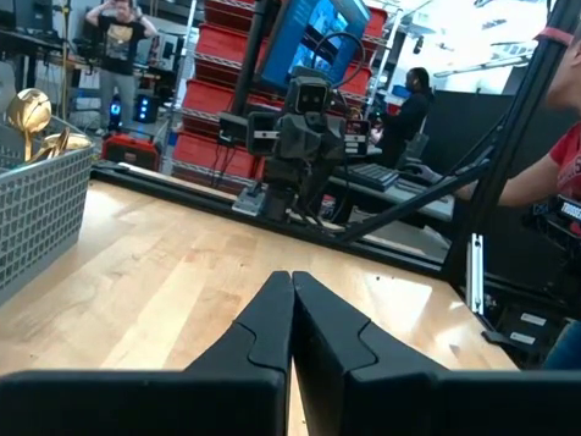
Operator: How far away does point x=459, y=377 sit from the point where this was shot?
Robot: about 36 mm
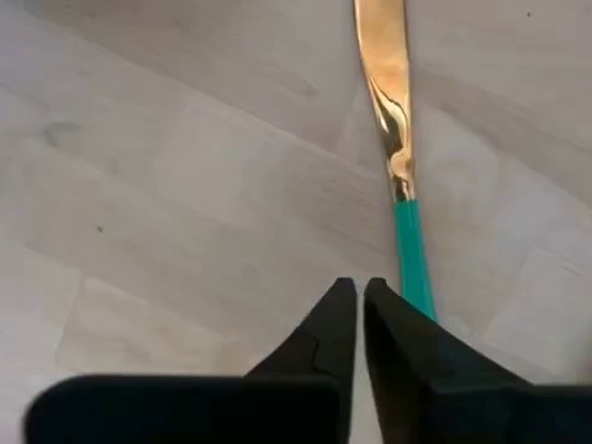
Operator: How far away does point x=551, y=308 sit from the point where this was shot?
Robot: about 161 mm
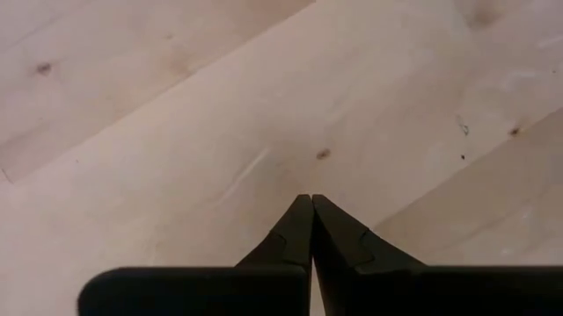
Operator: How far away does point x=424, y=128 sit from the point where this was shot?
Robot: about 121 mm
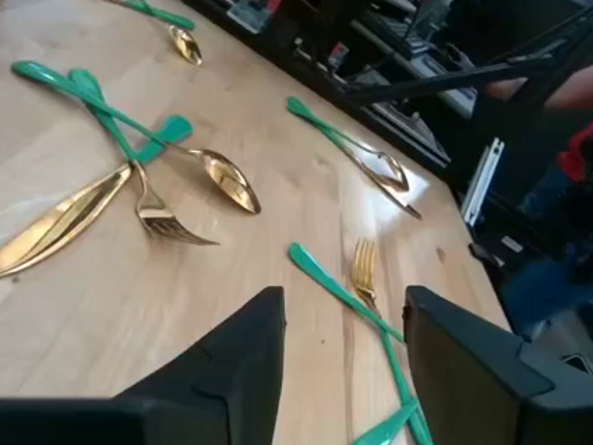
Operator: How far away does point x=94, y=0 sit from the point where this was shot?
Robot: about 463 mm
